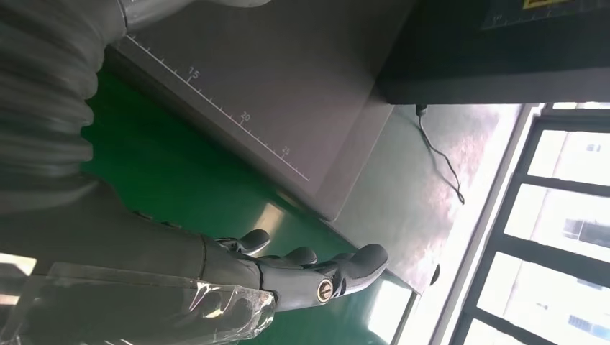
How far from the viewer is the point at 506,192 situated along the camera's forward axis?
180.1 cm

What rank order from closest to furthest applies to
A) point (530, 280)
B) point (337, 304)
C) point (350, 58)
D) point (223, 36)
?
point (223, 36)
point (350, 58)
point (337, 304)
point (530, 280)

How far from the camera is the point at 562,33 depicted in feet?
0.573

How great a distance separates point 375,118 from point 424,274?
274 millimetres

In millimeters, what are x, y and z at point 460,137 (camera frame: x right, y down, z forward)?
(215, -54, 424)

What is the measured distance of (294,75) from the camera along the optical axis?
206 millimetres

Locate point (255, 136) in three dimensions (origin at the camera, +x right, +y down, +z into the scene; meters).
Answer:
(-0.031, -0.025, 0.195)

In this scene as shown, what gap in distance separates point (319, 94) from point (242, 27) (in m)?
0.070

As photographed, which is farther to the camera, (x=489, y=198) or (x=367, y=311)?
(x=489, y=198)

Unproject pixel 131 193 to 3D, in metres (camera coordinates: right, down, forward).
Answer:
(-0.110, 0.011, 0.196)

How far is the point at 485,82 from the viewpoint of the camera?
19.8 cm

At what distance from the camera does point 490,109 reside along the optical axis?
47.3 centimetres

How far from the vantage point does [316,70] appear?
0.710ft

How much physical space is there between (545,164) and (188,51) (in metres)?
2.158

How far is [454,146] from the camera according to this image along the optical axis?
0.417 metres

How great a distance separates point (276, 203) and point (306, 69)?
11.5 cm

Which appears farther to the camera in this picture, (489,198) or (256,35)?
(489,198)

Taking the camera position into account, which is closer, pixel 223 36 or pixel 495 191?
pixel 223 36

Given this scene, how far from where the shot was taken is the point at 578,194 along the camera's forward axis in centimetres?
161.3

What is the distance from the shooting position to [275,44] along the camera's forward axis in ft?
0.635

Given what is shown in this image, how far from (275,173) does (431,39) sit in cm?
16.2

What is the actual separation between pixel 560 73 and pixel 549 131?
2.126 meters

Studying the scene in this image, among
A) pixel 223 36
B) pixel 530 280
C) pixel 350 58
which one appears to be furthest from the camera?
pixel 530 280
